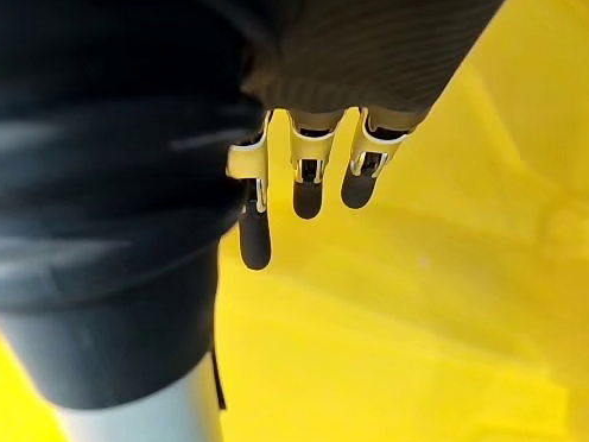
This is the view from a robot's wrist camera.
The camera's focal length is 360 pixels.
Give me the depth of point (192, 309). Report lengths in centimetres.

Roughly 6.3 cm.

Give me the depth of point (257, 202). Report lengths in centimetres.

Somewhere near 14.6 cm.

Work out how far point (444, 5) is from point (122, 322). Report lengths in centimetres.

7.1 cm or so.

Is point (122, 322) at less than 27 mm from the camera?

No.

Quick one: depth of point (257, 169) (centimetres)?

It's 13.8 cm away.

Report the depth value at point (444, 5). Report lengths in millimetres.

I'd say 58 mm.

